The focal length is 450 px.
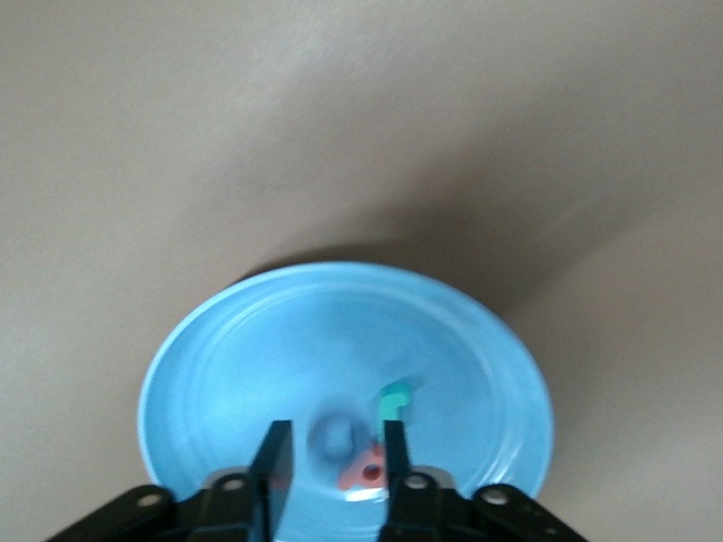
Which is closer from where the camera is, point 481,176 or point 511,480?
point 481,176

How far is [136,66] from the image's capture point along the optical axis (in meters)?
0.182

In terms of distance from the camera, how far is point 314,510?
25.4 cm

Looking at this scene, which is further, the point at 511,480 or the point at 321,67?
the point at 511,480

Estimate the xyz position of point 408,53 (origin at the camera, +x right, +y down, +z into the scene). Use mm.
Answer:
(19, -86, 179)

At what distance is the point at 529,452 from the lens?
8.80 inches

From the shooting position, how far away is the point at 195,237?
0.677ft

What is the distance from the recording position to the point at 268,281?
7.54 inches

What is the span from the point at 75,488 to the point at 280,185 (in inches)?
8.62

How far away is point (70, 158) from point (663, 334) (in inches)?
11.29

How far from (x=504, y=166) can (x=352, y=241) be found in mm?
73

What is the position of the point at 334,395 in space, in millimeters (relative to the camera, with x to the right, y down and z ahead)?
(-14, 63, 229)

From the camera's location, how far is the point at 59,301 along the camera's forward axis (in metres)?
0.219

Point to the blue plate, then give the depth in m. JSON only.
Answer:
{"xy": [338, 328], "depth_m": 0.213}

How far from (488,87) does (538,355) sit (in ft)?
0.424

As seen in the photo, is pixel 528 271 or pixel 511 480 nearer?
pixel 528 271

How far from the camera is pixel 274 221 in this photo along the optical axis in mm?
203

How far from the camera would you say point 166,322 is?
223 mm
